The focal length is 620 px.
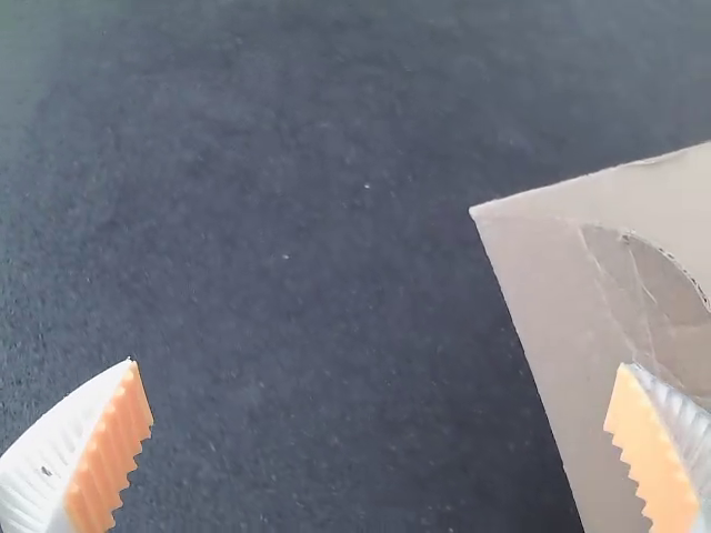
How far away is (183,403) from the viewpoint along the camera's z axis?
10.09 inches

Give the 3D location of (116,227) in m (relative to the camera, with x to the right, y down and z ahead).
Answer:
(-0.140, -0.027, 0.294)

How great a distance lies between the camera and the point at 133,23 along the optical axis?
37.6 cm

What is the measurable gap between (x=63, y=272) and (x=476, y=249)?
0.714 ft

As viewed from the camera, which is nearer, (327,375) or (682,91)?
(327,375)

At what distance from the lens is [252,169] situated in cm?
32.4

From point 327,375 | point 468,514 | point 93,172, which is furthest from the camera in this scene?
point 93,172

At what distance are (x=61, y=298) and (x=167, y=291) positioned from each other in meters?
0.059

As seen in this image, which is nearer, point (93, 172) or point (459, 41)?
point (93, 172)

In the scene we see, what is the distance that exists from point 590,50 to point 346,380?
0.332m

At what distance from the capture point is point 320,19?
398 millimetres

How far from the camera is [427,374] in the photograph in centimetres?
28.1

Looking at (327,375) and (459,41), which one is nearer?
(327,375)

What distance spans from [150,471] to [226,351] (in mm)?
68

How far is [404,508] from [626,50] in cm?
40.1

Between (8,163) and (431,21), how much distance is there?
1.025 ft

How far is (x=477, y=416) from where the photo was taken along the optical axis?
274 millimetres

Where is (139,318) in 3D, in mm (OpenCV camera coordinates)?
(-116, 19, 272)

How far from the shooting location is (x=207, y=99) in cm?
34.6

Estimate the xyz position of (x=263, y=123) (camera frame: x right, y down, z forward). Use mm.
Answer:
(-69, -89, 341)

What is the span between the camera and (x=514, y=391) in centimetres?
28.3

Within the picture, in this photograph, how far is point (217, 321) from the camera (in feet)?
0.913

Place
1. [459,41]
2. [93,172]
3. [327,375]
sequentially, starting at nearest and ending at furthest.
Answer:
[327,375] < [93,172] < [459,41]
